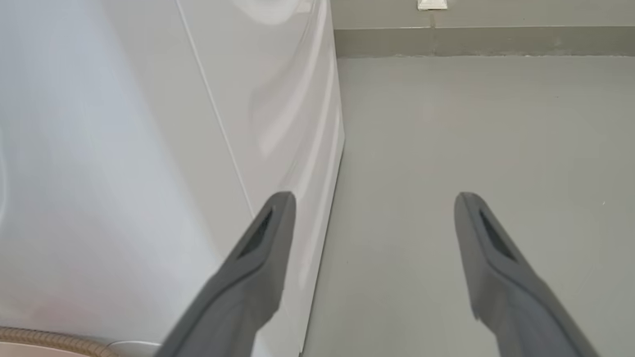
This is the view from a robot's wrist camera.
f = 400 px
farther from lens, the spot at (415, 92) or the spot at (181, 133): The spot at (415, 92)
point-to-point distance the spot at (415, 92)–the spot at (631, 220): 48.8cm
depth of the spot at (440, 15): 99.8cm
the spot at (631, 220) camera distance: 55.1cm
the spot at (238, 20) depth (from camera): 27.1cm
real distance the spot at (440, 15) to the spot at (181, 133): 96.4cm
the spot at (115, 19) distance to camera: 16.1cm
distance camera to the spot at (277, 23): 35.4cm
